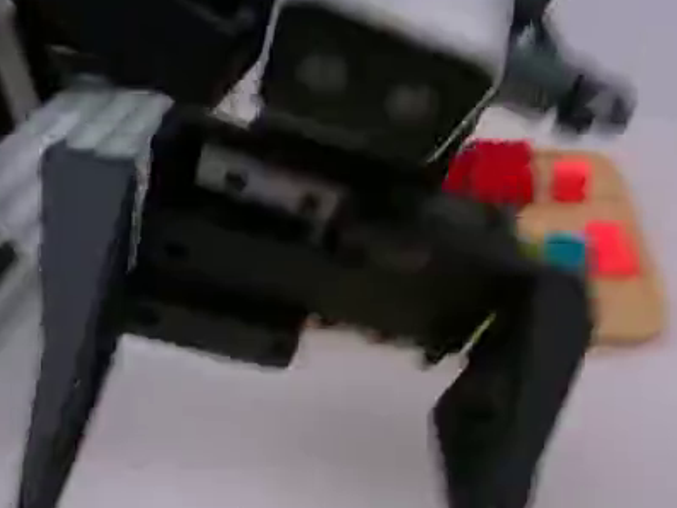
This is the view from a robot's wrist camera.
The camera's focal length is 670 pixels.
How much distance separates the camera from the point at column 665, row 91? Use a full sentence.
The point at column 665, row 91 is at a depth of 74.2 cm.

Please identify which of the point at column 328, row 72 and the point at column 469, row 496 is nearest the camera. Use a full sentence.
For the point at column 328, row 72 versus the point at column 469, row 496, closer to the camera is the point at column 328, row 72.

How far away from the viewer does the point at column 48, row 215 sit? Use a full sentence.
From the look of it, the point at column 48, row 215 is 14.1 cm from the camera.

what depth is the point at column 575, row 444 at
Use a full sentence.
The camera sees the point at column 575, row 444 at a depth of 40.2 cm.

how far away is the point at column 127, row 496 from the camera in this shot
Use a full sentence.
From where the picture was taken, the point at column 127, row 496 is about 38.7 cm away.

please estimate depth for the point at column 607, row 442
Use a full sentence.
In camera coordinates, the point at column 607, row 442 has a depth of 40.1 cm.

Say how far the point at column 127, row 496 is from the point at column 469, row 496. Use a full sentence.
The distance from the point at column 127, row 496 to the point at column 469, row 496 is 28.4 cm.

